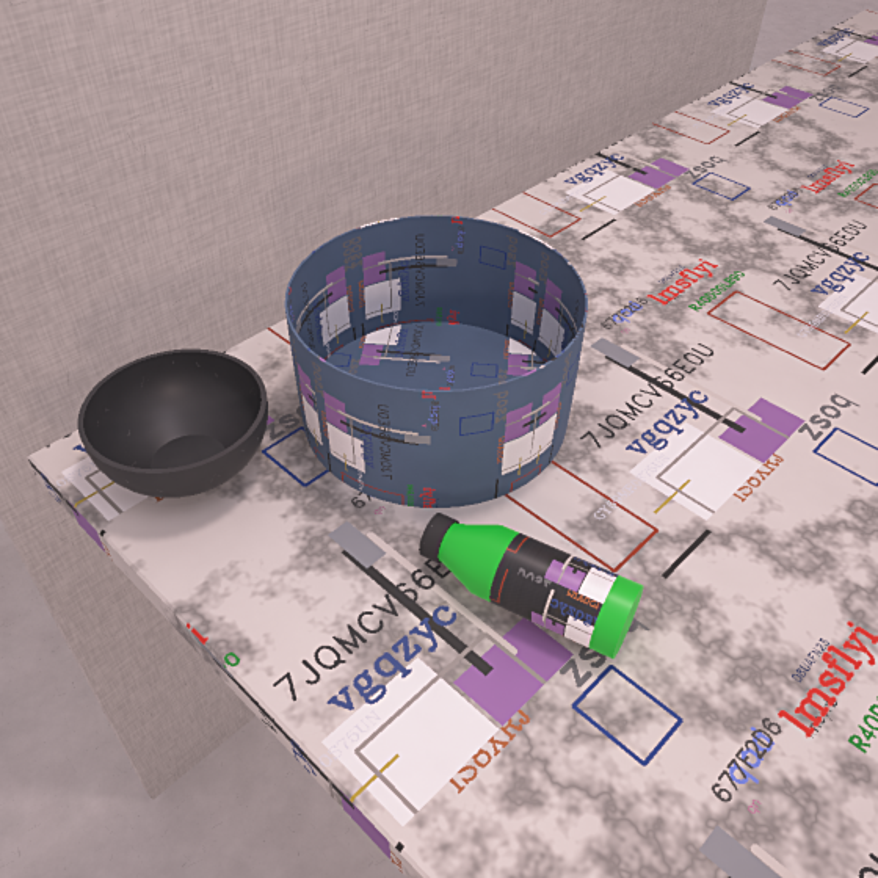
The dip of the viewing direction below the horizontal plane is 44°.
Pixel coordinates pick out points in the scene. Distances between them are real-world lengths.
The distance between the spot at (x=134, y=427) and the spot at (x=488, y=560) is 28.8cm.
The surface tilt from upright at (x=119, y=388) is 8°.
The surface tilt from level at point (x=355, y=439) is 89°.
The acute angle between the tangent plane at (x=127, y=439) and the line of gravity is 46°.
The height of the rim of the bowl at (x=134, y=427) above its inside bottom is 5.3cm.
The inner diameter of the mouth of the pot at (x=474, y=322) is 20.6cm.
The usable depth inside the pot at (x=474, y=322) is 10.1cm.
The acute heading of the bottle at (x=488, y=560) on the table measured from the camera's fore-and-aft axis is 61°.
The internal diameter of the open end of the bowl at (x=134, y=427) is 11.8cm.
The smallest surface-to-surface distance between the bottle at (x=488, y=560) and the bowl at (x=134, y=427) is 13.2cm.
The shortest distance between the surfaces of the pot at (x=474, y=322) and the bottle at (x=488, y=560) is 2.8cm.
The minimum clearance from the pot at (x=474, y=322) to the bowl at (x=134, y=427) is 2.2cm.
